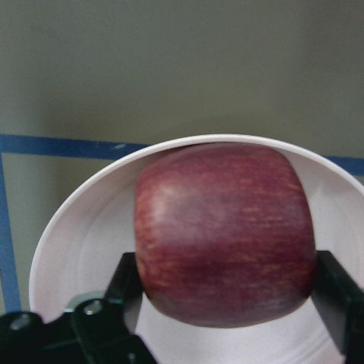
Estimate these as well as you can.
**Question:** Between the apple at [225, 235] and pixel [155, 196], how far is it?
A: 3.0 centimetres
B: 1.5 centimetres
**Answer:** A

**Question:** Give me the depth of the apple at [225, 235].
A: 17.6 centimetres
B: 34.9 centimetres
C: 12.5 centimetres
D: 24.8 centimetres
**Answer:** C

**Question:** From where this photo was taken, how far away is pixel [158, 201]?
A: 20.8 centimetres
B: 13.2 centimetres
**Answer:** B

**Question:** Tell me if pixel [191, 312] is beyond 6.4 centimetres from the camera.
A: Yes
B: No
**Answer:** A

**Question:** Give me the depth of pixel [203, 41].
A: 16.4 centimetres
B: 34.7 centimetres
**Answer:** A

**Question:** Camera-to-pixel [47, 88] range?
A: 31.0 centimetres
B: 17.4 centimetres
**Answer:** B

